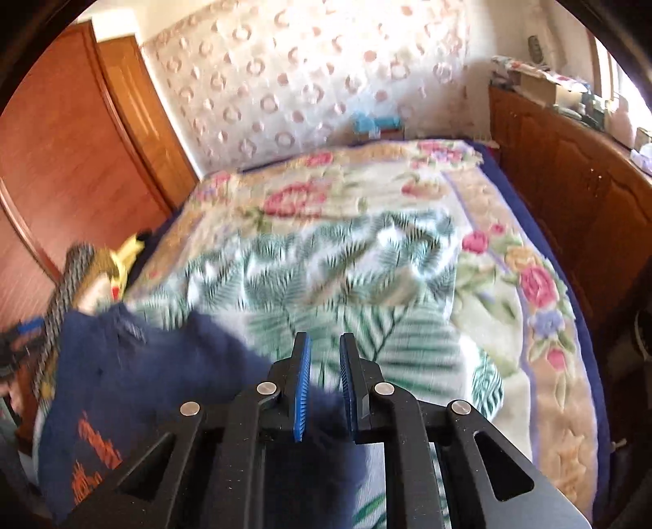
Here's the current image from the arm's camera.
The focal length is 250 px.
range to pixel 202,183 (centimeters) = 119
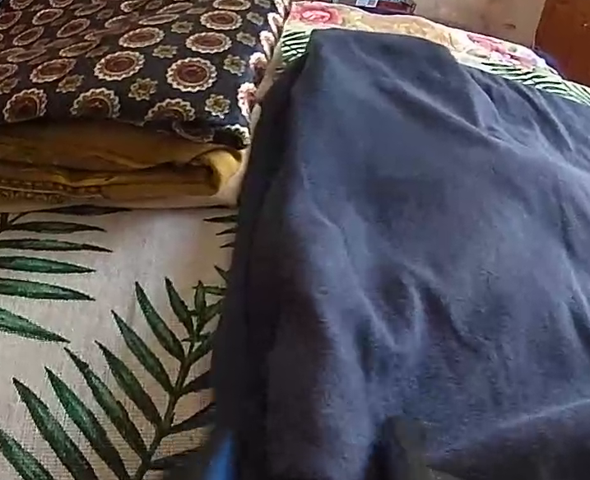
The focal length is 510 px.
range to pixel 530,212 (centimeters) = 19
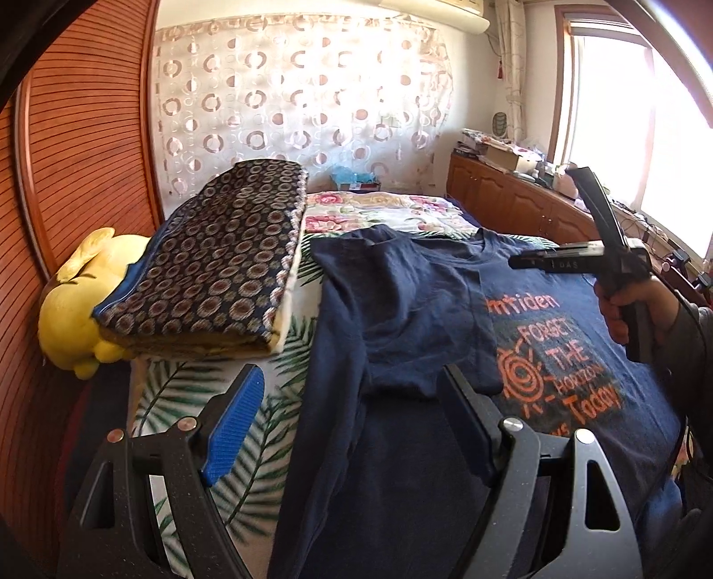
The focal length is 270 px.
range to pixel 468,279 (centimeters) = 31
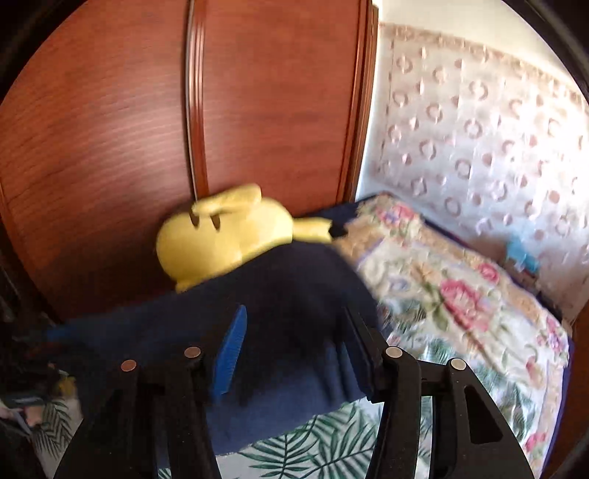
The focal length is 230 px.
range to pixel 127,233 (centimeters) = 54
